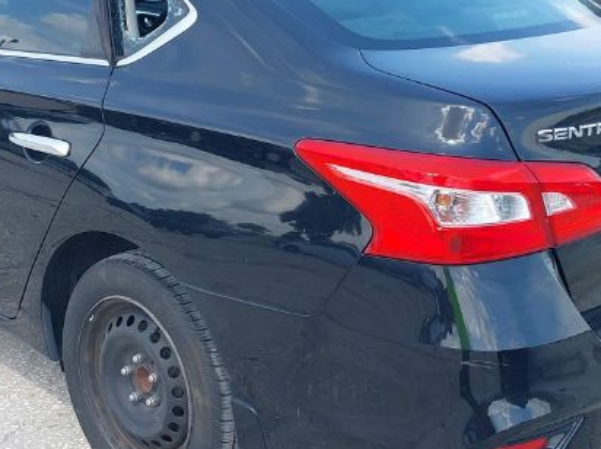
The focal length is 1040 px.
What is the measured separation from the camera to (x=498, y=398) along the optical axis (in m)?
2.23

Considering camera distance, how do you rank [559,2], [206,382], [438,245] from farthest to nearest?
[559,2] > [206,382] > [438,245]

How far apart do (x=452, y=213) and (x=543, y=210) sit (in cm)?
20

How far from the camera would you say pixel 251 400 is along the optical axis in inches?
101

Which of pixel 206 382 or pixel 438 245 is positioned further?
pixel 206 382

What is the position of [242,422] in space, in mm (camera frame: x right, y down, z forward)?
(-144, 489, 2595)

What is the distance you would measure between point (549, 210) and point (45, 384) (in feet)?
6.91

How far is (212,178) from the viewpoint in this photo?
8.24 feet

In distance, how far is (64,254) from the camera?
9.92 ft

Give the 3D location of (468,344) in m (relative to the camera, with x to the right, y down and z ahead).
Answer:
(0.35, 0.25, 2.20)

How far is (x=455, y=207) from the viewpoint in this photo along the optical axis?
2188mm

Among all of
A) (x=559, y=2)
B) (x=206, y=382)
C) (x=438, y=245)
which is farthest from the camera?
(x=559, y=2)

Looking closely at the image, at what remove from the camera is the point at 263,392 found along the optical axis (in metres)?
2.51

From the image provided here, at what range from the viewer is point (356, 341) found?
231cm

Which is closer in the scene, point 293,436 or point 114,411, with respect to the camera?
point 293,436

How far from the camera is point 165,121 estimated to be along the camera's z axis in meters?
2.62

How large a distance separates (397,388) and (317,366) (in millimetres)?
203

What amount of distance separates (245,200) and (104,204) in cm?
49

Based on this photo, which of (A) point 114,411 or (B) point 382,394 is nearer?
(B) point 382,394

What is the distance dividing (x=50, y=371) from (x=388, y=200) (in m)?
1.97

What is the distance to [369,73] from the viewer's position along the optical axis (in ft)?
7.86

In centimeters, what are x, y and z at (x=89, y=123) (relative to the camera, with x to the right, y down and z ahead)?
(-57, -28, 280)

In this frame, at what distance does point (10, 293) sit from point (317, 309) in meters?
1.31
